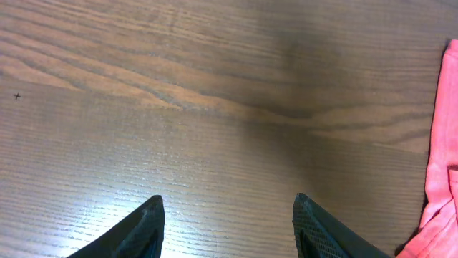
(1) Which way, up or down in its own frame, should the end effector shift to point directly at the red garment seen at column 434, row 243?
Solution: down
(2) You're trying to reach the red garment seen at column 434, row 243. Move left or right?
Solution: right
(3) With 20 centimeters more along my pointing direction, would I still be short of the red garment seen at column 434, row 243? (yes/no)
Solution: no
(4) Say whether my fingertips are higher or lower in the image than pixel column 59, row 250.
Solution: higher
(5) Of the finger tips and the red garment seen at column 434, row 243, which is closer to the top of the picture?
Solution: the finger tips
